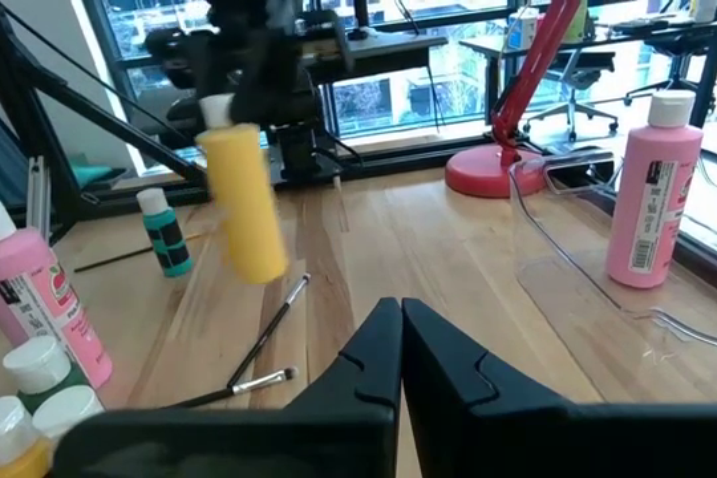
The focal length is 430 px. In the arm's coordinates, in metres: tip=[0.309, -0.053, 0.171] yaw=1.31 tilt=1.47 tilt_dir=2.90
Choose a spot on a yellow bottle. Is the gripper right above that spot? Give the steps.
Yellow bottle: pixel (239, 173)
Where the gripper would land: below the picture
Error right in the picture ≈ -0.116 m
Error up in the picture ≈ 0.244 m
Picture right, in the arm's axes = (cos(yaw), sin(yaw)) = (cos(1.31), sin(1.31)) = (0.258, 0.966)
Picture up, in the arm's axes = (-sin(yaw), cos(yaw)) = (-0.966, 0.258)
Move = error right * picture right + error up * picture up = -0.116 * (0.258, 0.966) + 0.244 * (-0.966, 0.258) = (-0.266, -0.049) m
Target = tip + move = (0.309, -0.053) + (-0.266, -0.049) = (0.043, -0.102) m
Length of the move = sqrt((-0.266)^2 + (-0.049)^2) = 0.270 m
Lined up (within 0.02 m)? 0.270 >= 0.02, so no
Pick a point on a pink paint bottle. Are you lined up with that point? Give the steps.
Pink paint bottle: pixel (8, 266)
Where the gripper would land: below the picture
Error right in the picture ≈ -0.257 m
Error up in the picture ≈ 0.157 m
Picture right, in the arm's axes = (cos(yaw), sin(yaw)) = (cos(1.31), sin(1.31)) = (0.258, 0.966)
Picture up, in the arm's axes = (-sin(yaw), cos(yaw)) = (-0.966, 0.258)
Move = error right * picture right + error up * picture up = -0.257 * (0.258, 0.966) + 0.157 * (-0.966, 0.258) = (-0.218, -0.208) m
Target = tip + move = (0.309, -0.053) + (-0.218, -0.208) = (0.091, -0.261) m
Length of the move = sqrt((-0.218)^2 + (-0.208)^2) = 0.301 m
Lined up (within 0.02 m)? 0.301 >= 0.02, so no
